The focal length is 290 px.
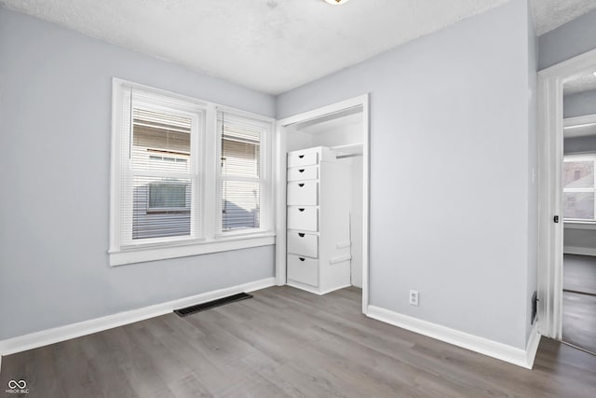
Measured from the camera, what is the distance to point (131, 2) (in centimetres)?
203

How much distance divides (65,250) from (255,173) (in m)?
2.10

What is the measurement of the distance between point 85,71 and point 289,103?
213 centimetres

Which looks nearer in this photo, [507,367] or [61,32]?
[507,367]

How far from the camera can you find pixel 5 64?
6.82ft

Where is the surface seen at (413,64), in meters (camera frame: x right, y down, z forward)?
(1.02, -1.17, 2.51)

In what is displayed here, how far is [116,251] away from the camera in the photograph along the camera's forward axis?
253cm

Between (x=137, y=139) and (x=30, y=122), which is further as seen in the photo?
(x=137, y=139)

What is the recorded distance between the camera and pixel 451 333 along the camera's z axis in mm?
2238

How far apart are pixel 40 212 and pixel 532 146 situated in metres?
3.73

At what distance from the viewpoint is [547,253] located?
238 centimetres

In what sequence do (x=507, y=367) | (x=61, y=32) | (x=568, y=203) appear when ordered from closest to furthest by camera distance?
1. (x=507, y=367)
2. (x=61, y=32)
3. (x=568, y=203)

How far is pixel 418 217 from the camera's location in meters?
2.47

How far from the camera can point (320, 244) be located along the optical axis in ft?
11.3

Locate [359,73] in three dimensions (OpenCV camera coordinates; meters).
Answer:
(0.63, -1.29, 2.93)

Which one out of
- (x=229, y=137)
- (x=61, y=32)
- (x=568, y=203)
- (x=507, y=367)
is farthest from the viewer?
(x=568, y=203)

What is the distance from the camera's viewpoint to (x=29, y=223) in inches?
84.8

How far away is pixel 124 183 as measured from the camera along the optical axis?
2.63m

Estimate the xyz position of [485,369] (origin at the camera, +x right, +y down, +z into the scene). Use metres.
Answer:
(1.22, 1.11, 1.86)

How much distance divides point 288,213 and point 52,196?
2.43m

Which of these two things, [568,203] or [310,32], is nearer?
[310,32]

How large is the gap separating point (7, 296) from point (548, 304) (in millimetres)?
4168

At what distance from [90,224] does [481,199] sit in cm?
313
